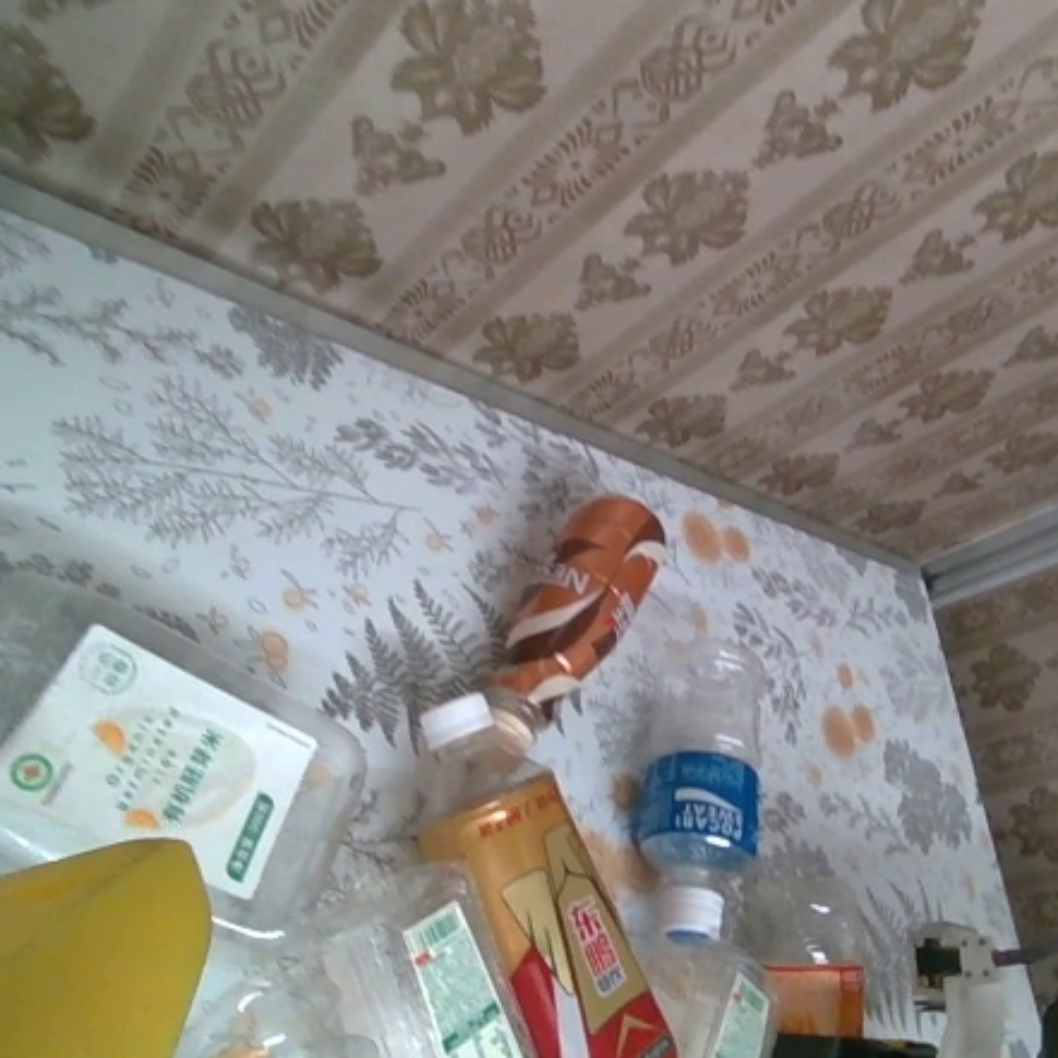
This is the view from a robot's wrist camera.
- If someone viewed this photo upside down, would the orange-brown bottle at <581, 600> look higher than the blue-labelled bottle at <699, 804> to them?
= no
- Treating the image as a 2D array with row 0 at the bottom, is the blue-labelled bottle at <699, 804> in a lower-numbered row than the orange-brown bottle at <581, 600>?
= yes
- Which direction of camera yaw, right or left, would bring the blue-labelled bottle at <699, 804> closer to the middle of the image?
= right
